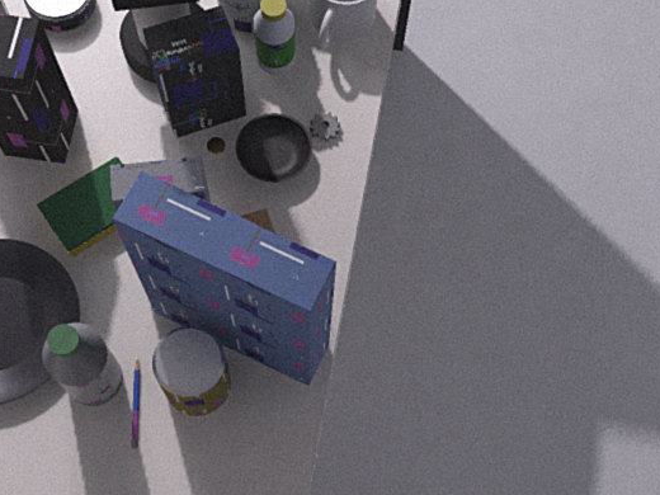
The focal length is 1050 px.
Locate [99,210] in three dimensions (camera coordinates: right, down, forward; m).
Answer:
(-0.265, -0.043, 1.225)

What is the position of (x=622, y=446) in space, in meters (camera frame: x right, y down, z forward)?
(0.544, 0.370, 1.935)

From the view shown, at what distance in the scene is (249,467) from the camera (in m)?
1.154

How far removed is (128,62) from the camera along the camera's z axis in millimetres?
1305

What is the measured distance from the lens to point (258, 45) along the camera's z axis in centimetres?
127.6

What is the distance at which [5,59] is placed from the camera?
1089 millimetres

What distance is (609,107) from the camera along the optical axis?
218.0 cm

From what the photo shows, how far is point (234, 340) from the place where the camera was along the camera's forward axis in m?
1.153

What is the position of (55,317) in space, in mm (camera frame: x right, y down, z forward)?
(-308, 79, 1198)

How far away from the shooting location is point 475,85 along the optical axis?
7.182ft

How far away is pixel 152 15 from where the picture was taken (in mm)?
1208

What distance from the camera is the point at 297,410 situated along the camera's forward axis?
1.177 meters
